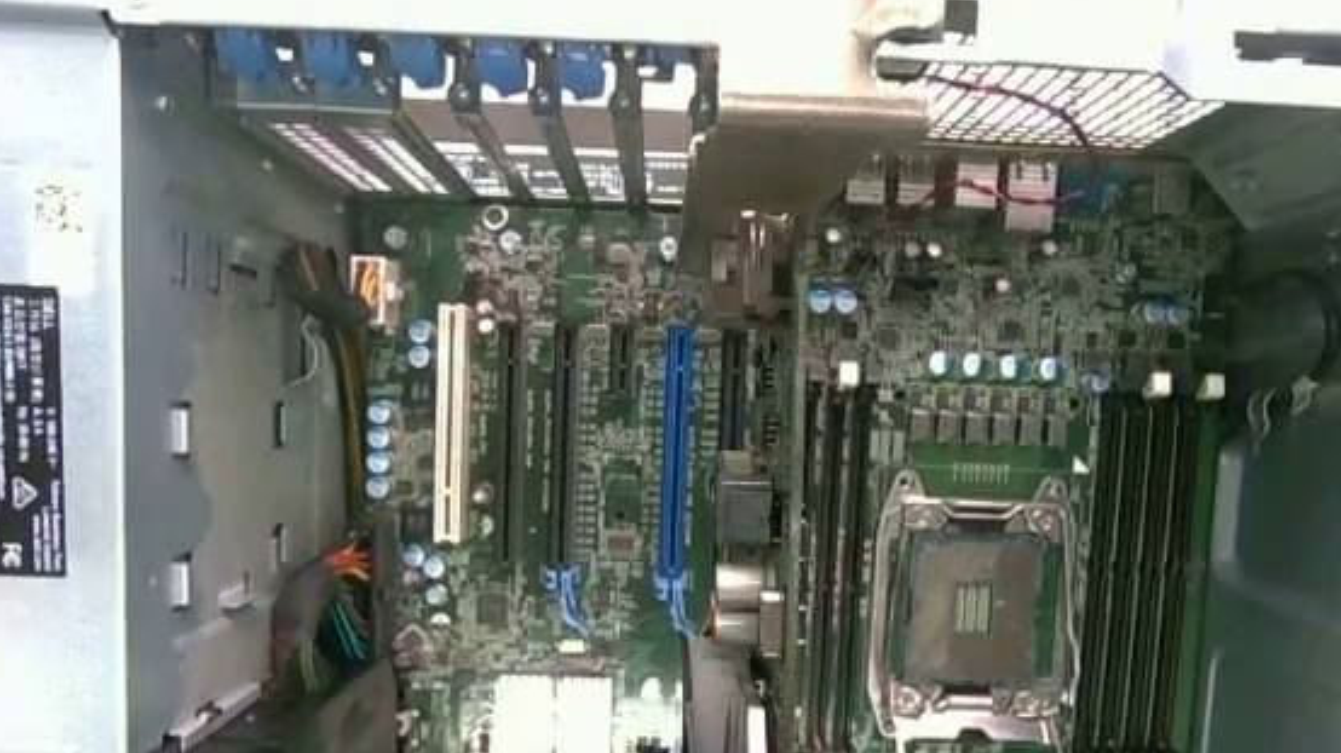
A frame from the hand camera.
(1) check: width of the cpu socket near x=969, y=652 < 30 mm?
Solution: No
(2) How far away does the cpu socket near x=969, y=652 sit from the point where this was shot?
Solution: 363 mm
